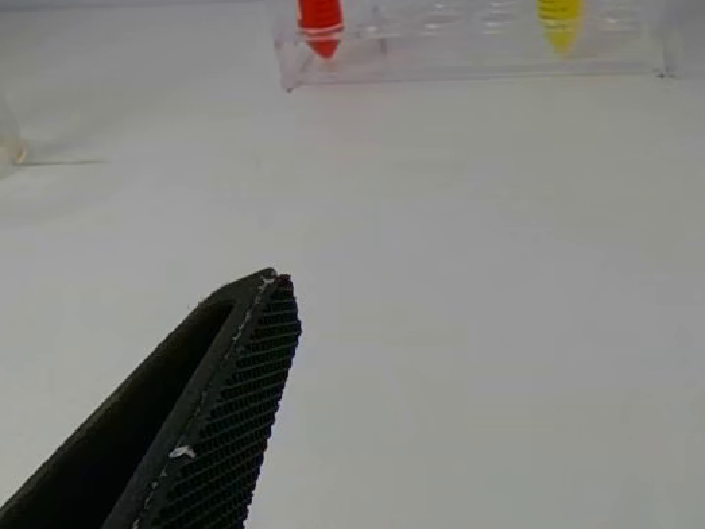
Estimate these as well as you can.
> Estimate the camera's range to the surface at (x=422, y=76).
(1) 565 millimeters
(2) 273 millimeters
1
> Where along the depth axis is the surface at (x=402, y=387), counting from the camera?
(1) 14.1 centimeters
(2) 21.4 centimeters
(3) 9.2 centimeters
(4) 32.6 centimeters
4
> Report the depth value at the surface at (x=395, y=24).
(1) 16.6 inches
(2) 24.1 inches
2
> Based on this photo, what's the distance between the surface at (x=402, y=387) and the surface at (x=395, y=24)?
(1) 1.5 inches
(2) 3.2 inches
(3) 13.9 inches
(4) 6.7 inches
3
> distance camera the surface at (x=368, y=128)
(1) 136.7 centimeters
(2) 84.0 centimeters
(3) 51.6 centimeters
3
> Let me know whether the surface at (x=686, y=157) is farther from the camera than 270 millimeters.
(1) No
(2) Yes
2
